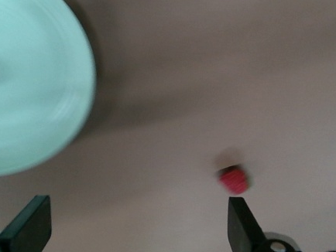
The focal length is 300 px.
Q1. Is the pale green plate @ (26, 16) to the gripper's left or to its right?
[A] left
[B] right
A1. [A] left

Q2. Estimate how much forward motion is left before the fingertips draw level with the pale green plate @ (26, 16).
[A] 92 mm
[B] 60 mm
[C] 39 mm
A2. [A] 92 mm

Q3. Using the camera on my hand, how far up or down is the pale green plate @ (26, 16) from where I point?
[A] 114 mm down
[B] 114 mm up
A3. [B] 114 mm up

